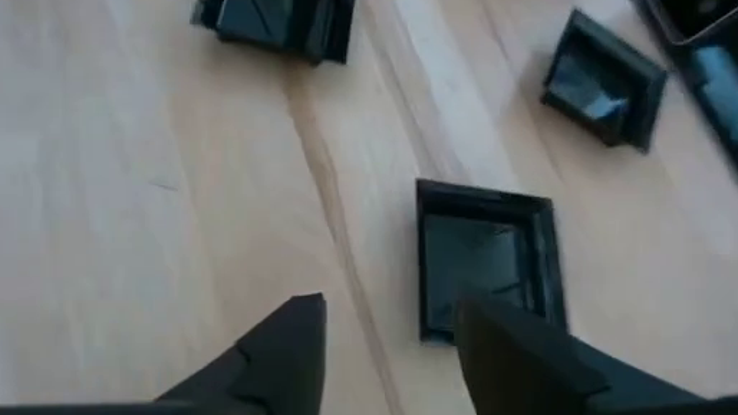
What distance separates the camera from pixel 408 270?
176mm

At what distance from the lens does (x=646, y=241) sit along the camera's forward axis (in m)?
0.218

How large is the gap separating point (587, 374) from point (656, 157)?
21.7 cm

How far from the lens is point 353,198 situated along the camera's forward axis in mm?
179

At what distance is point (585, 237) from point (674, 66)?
0.455ft

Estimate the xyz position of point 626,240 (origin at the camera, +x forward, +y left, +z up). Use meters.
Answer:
(0.214, -0.115, -0.015)

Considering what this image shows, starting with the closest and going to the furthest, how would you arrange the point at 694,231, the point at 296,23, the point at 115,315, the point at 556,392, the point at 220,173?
the point at 556,392 → the point at 115,315 → the point at 220,173 → the point at 296,23 → the point at 694,231

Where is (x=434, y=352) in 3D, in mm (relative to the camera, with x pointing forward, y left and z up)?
(167, -23, -52)

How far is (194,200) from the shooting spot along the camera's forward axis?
0.524ft

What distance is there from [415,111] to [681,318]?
14.7 cm

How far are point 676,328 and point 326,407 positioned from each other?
0.157 metres

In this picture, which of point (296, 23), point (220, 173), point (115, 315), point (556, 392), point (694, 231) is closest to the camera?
point (556, 392)

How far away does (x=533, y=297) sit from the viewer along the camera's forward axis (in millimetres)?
179

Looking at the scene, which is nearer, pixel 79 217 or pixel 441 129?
pixel 79 217

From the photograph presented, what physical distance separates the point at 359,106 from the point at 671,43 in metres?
0.199

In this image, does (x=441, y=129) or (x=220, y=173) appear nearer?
(x=220, y=173)

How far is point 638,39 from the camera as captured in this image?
27.3cm

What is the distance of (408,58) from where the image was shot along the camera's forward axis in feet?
0.704

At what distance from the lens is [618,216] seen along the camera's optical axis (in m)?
0.218

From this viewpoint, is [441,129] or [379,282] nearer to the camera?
[379,282]

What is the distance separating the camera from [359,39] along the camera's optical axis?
0.689 feet

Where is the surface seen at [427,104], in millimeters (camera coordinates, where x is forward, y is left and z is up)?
(208, -25, 45)

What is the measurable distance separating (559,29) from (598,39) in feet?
0.067
